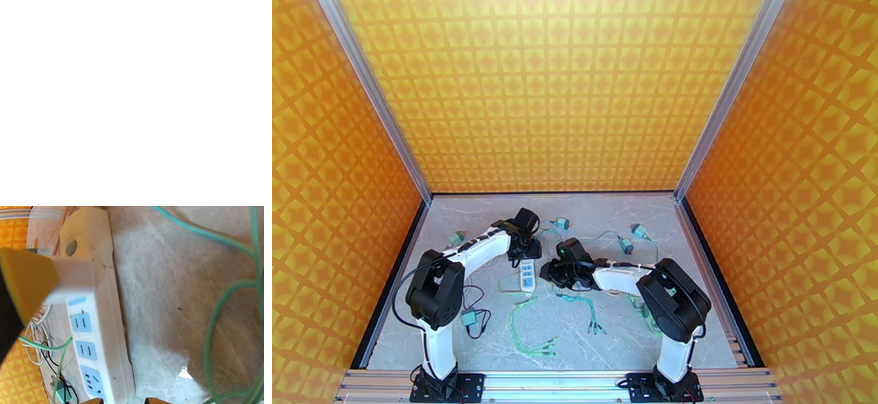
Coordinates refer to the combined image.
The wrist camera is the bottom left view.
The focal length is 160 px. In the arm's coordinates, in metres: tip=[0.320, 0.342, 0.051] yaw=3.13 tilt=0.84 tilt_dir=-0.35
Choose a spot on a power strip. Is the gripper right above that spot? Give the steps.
Power strip: pixel (107, 347)
Where the gripper would land: (162, 375)
Offset right in the picture ≈ -0.038 m
Offset up in the picture ≈ 0.019 m
Picture right, in the arm's axes = (cos(yaw), sin(yaw)) = (cos(3.13), sin(3.13)) = (-1.000, 0.012)
Picture up, in the arm's axes = (-sin(yaw), cos(yaw)) = (-0.012, -1.000)
Move = offset right × picture right + offset up × picture up = -0.038 × (-1.000, 0.012) + 0.019 × (-0.012, -1.000) = (0.038, -0.019) m
New position = tip + move = (0.320, 0.342) + (0.038, -0.019) = (0.358, 0.323) m
Length of the move = √(0.038² + (-0.019)²) = 0.042 m
Lined up (within 0.02 m)? 0.042 ≥ 0.02, so no
